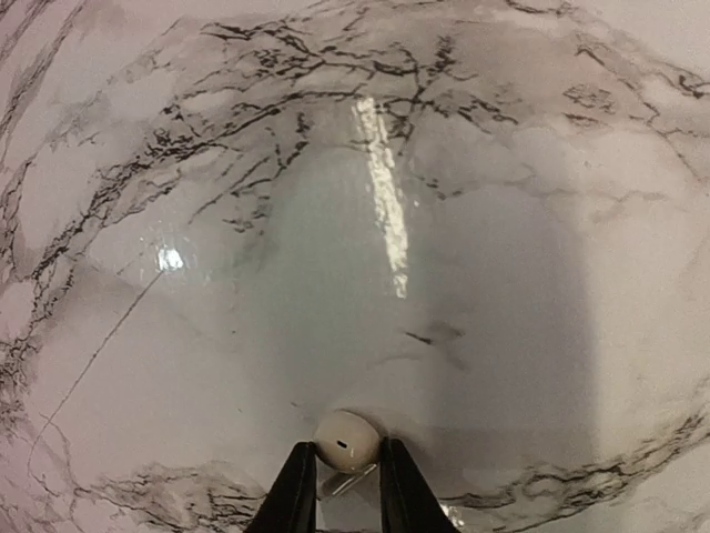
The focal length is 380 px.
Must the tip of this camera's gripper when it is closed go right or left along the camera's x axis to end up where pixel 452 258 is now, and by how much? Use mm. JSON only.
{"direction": "right", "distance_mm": 24}

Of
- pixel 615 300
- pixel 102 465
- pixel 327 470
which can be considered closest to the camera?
pixel 615 300

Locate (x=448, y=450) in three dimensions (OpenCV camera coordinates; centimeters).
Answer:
(2.7, 4.9, 9.1)

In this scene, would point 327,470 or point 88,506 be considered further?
point 88,506

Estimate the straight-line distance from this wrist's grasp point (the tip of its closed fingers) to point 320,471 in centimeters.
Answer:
1.3

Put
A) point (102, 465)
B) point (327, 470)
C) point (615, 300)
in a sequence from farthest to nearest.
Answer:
point (102, 465) → point (327, 470) → point (615, 300)

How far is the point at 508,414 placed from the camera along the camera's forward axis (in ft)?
0.284

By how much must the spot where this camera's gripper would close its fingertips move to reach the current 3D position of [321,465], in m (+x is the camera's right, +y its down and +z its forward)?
(-0.008, 0.006, 0.006)

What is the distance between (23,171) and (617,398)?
239 millimetres

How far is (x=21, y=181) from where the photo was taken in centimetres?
13.1

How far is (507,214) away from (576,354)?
0.039m

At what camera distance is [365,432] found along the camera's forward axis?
9.3 centimetres

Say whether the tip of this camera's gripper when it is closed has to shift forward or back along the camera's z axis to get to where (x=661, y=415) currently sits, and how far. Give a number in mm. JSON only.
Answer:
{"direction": "back", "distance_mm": 19}

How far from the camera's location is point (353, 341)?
0.313 feet

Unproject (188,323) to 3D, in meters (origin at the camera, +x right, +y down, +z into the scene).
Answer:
(-0.047, 0.018, 0.108)

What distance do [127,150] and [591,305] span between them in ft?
0.481

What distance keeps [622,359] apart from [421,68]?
0.091 meters

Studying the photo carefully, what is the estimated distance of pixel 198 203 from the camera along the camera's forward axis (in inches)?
4.13

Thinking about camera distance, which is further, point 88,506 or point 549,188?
point 88,506

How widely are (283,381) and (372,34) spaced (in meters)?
0.097

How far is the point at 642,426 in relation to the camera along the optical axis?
0.251 ft

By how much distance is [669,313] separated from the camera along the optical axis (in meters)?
0.074

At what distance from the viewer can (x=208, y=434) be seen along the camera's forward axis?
0.109 meters

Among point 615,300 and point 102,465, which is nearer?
point 615,300

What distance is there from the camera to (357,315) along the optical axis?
0.311 feet

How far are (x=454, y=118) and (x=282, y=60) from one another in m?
0.050

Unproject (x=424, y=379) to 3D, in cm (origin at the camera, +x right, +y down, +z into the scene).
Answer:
(2.0, 2.9, 9.1)
